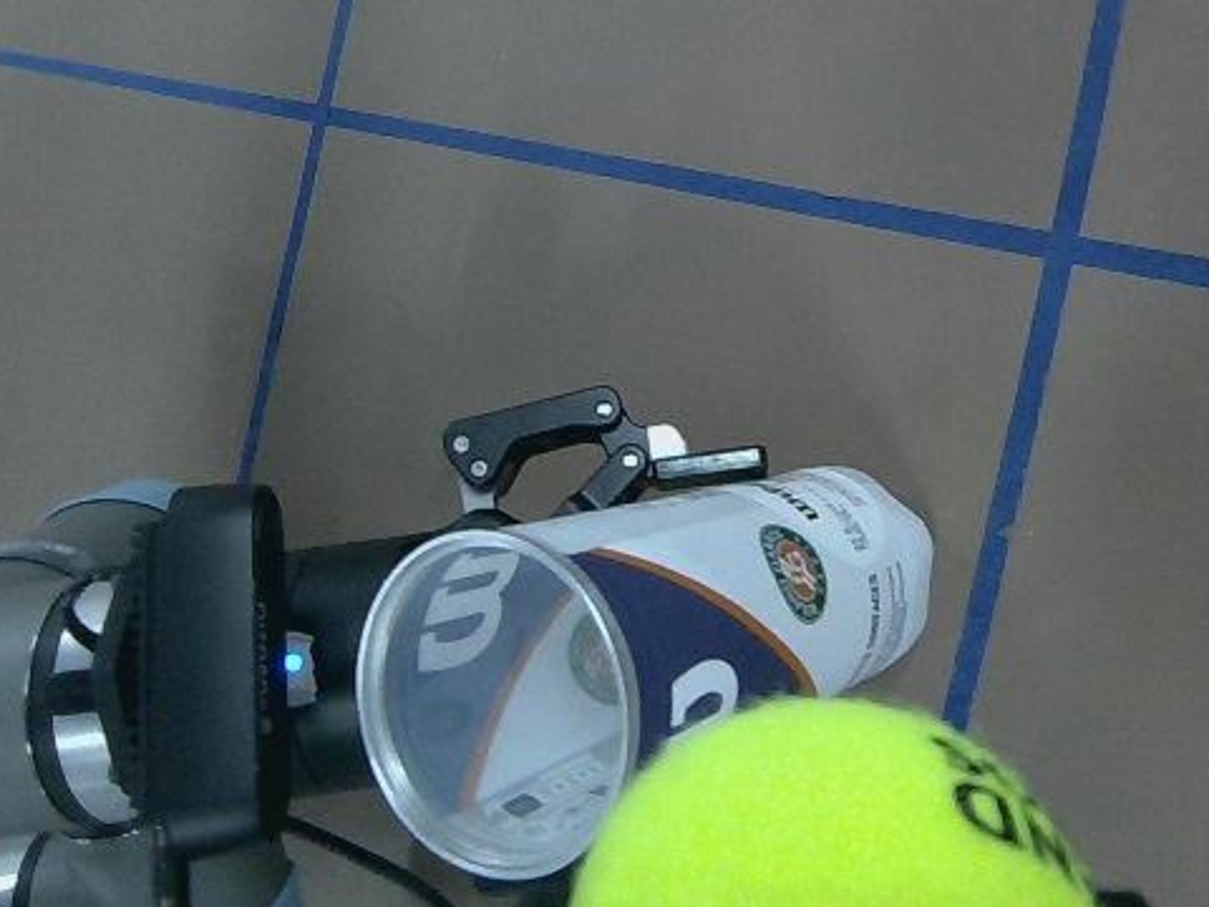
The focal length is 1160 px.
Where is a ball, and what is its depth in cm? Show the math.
Pixel: (827, 804)
Endpoints: (615, 804), (1038, 804)
Size in the image = 1038 − 615 = 423 px
Actual size ≈ 4.6 cm
Distance = focal length × actual size / size in the image = 1160 × 4.6 / 423 = 12.6 cm
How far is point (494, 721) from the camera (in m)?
0.298
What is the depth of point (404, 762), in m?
0.268
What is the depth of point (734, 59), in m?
0.491
